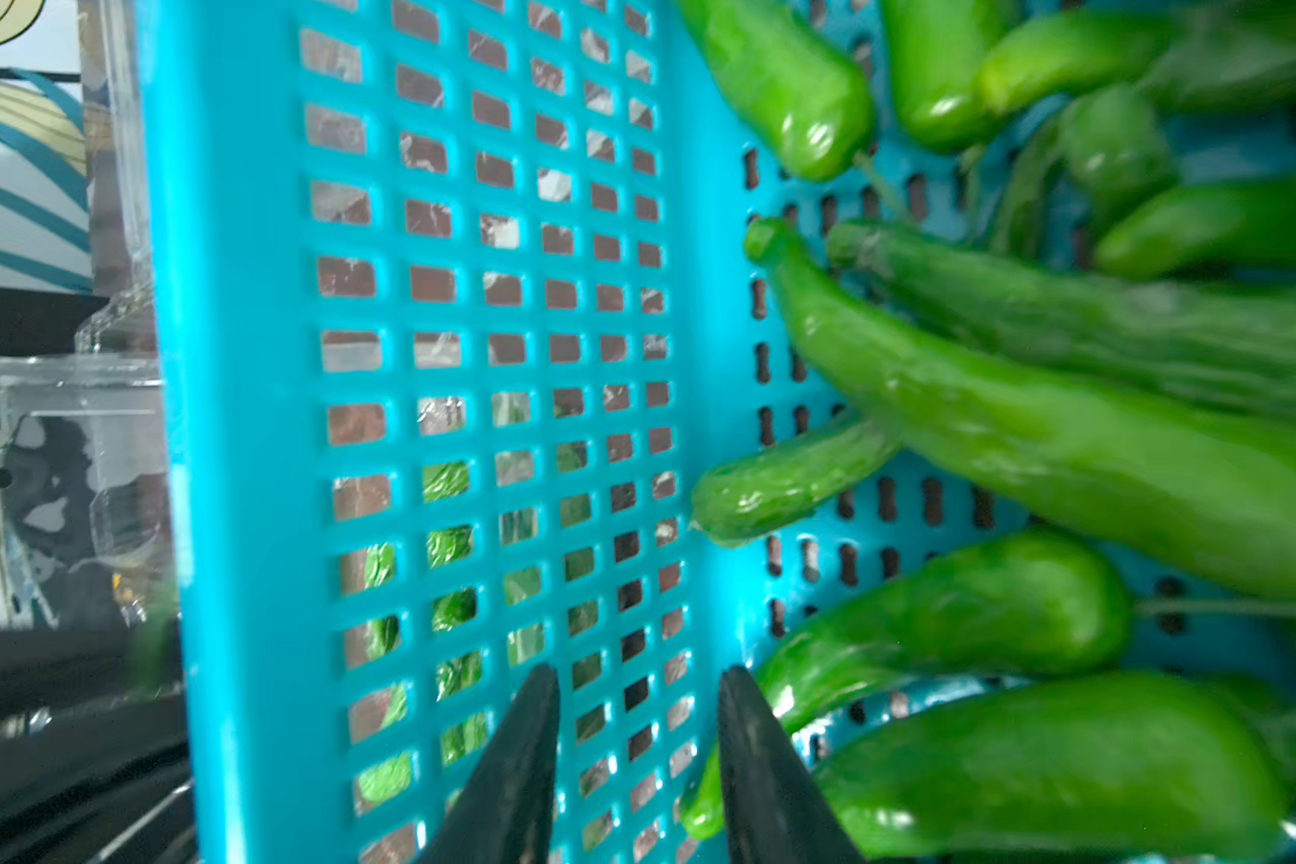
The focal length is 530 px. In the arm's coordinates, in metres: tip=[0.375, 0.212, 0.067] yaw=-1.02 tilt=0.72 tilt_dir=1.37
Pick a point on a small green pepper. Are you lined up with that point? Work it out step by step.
Small green pepper: pixel (1111, 762)
Going straight down, the gripper lands at: (750, 595)
Error right in the image ≈ 0.068 m
Error up in the image ≈ 0.000 m
Image right, in the arm's axes = (cos(yaw), sin(yaw)) = (cos(-1.02), sin(-1.02)) = (0.523, -0.852)
Image up, in the arm's axes = (-sin(yaw), cos(yaw)) = (0.852, 0.523)
Move = error right · image right + error up · image up = 0.068 · (0.523, -0.852) + 0.000 · (0.852, 0.523) = (0.036, -0.058) m
Target = tip + move = (0.375, 0.212) + (0.036, -0.058) = (0.411, 0.154) m
Length of the move = √(0.036² + (-0.058)²) = 0.068 m
Lined up (within 0.02 m)? 0.068 ≥ 0.02, so no
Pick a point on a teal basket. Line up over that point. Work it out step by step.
Teal basket: pixel (457, 168)
Going straight down, the gripper lands at: (750, 595)
Error right in the image ≈ -0.033 m
Error up in the image ≈ 0.090 m
Image right, in the arm's axes = (cos(yaw), sin(yaw)) = (cos(-1.02), sin(-1.02)) = (0.523, -0.852)
Image up, in the arm's axes = (-sin(yaw), cos(yaw)) = (0.852, 0.523)
Move = error right · image right + error up · image up = -0.033 · (0.523, -0.852) + 0.090 · (0.852, 0.523) = (0.059, 0.075) m
Target = tip + move = (0.375, 0.212) + (0.059, 0.075) = (0.434, 0.287) m
Length of the move = √(0.059² + 0.075²) = 0.095 m
Lined up before the move (within 0.02 m)? 0.095 ≥ 0.02, so no
